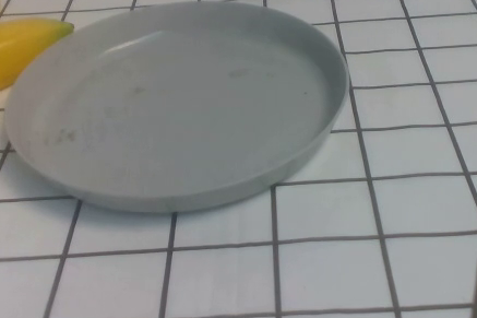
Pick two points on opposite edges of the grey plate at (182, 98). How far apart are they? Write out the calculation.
Physical size ≈ 18.8 cm
Opposite edges: (3, 125), (348, 91)
Apparent size = √((348 − 3)² + (125 − 91)²) = 347 px
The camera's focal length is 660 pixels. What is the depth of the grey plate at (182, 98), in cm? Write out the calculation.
Distance = focal length × physical size ÷ apparent size = 660 × 18.8 ÷ 347 = 35.8 cm
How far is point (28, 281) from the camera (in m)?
0.296
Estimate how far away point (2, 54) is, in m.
0.395
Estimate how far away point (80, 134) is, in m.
0.372
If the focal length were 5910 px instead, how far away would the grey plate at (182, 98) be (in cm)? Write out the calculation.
Distance = focal length × physical size ÷ apparent size = 5910 × 18.8 ÷ 347 = 320.2 cm
